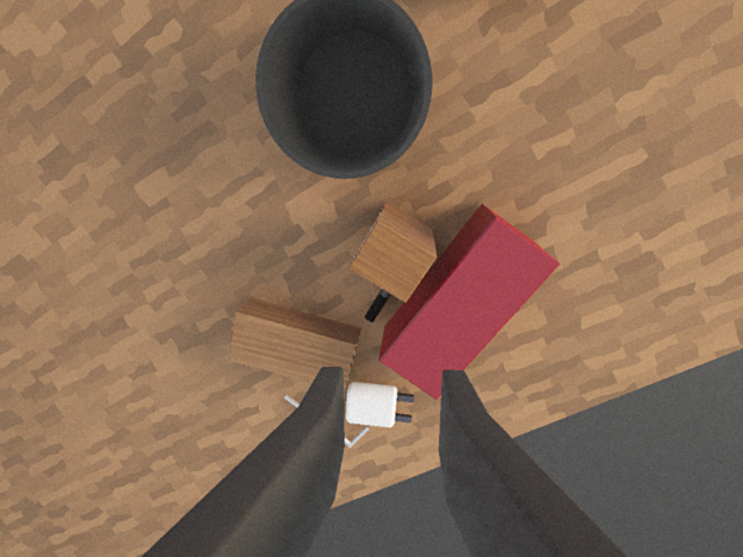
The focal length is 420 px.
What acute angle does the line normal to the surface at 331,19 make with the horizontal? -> 9°
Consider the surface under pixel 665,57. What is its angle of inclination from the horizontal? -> 0°
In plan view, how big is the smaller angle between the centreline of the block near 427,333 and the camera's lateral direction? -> 55°
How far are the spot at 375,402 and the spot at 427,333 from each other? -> 0.108 metres
